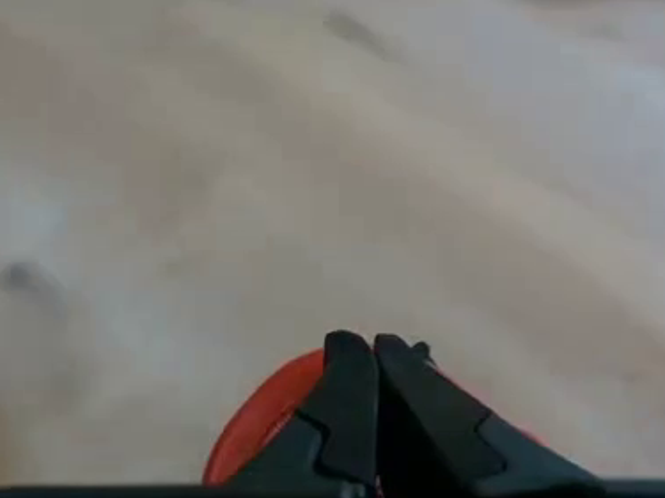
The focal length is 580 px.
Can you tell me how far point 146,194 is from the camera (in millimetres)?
139

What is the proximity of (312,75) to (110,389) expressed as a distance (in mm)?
90

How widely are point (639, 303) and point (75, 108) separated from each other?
14.4 centimetres

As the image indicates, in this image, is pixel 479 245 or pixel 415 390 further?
pixel 479 245

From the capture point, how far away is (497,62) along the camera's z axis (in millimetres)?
147

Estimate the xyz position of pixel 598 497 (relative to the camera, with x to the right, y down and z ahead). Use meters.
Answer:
(0.017, 0.016, 0.036)

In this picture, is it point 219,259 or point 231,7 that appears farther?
point 231,7

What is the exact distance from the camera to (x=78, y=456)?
0.117m

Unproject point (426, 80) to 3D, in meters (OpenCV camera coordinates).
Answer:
(0.023, -0.042, 0.146)

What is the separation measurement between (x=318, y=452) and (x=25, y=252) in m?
0.103

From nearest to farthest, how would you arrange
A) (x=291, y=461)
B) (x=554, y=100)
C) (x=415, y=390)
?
(x=291, y=461), (x=415, y=390), (x=554, y=100)

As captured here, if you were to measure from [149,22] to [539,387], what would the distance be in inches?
5.42

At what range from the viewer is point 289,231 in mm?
132

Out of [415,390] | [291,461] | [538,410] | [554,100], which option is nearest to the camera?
[291,461]

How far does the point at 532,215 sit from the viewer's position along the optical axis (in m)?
0.129

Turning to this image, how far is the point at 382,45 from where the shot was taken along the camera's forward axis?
15.1 cm

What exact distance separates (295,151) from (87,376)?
7.0cm

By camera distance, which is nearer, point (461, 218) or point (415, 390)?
point (415, 390)

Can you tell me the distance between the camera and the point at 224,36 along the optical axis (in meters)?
0.156

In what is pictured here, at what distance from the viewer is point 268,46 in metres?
0.154

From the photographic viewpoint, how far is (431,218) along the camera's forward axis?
13.0cm

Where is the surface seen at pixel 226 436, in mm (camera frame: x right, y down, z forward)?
(-22, 38, 115)

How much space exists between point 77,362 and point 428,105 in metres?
0.101
